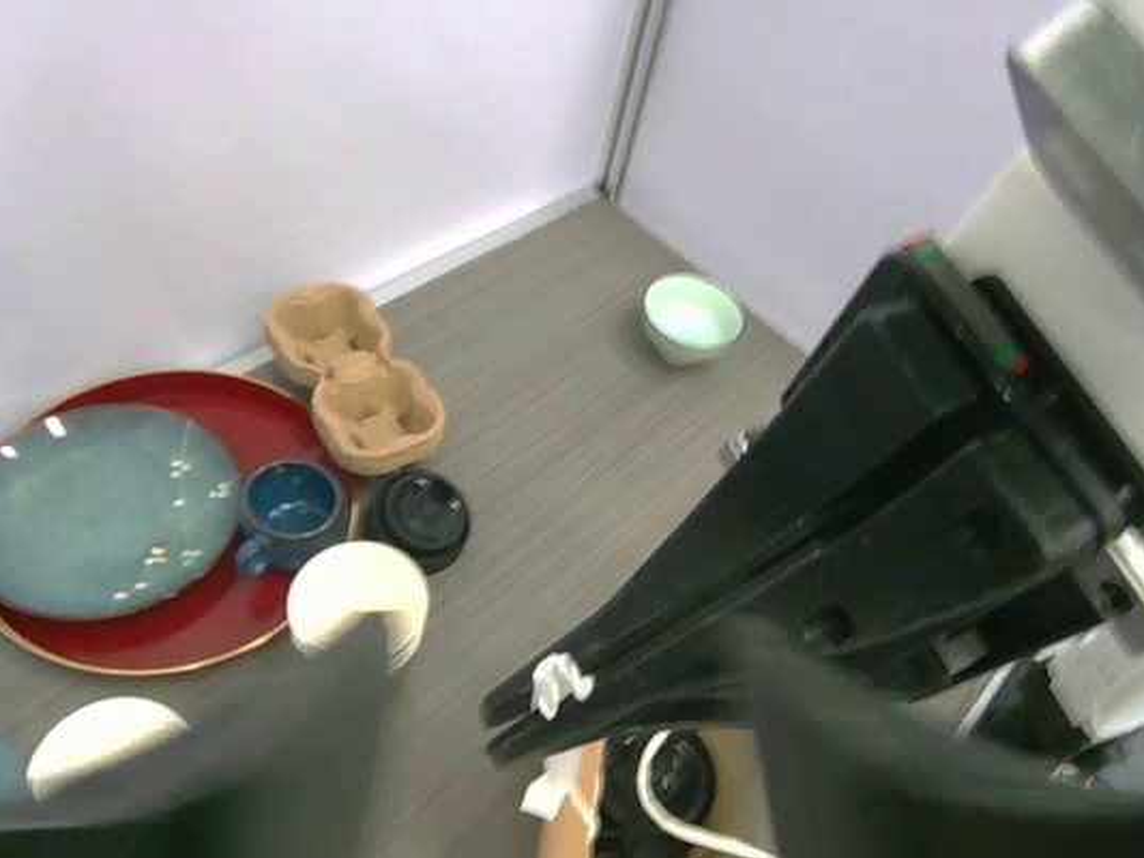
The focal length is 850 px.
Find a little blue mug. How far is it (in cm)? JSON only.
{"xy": [292, 509], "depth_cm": 71.2}
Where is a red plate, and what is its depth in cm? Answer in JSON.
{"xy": [230, 612], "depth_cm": 67.5}
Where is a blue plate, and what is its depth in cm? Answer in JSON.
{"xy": [97, 513], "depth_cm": 69.1}
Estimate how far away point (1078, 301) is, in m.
0.131
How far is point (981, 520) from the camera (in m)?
0.131
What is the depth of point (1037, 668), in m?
0.663
